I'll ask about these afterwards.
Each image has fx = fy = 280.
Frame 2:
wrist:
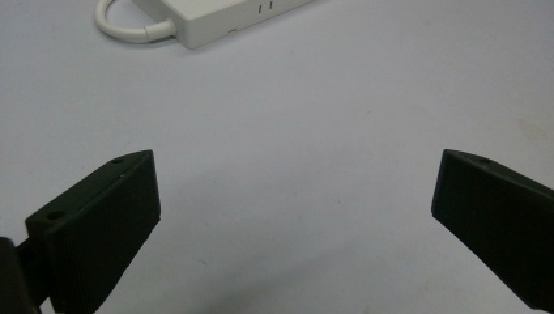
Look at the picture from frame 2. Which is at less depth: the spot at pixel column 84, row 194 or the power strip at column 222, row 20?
Closer: the spot at pixel column 84, row 194
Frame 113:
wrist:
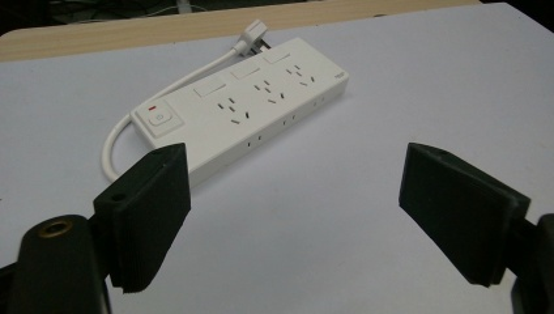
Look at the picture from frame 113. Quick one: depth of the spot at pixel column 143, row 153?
It's about 25.7 cm away.
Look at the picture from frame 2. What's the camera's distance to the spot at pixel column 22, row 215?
It's about 13.6 cm away.
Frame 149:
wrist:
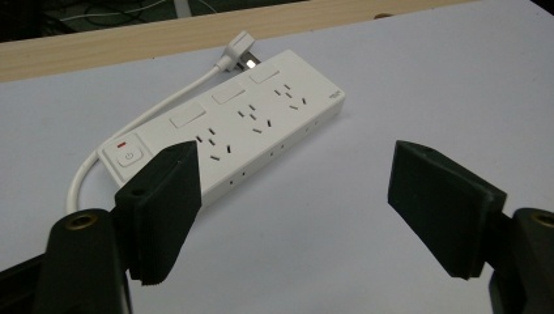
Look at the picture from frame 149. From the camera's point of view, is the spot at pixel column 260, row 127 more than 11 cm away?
yes
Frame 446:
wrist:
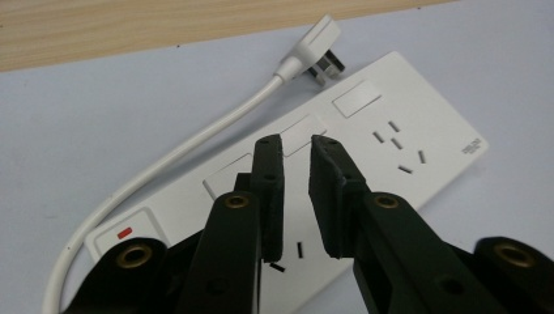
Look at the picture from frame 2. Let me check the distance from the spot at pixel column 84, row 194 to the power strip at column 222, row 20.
Around 19.3 cm, point to point.
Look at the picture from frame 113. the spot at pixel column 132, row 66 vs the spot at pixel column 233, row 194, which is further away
The spot at pixel column 132, row 66 is deeper.
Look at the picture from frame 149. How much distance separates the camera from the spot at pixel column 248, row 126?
About 24.7 cm from the camera.
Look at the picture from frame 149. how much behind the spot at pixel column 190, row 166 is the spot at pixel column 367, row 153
Something like 17.8 cm.
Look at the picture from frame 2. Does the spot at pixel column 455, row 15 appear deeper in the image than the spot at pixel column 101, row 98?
yes
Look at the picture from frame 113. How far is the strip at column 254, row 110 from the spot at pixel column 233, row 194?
I get 8.1 cm.
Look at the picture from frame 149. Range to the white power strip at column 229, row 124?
Close to 24.6 cm.
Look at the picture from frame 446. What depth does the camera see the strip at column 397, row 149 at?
About 16.1 cm.
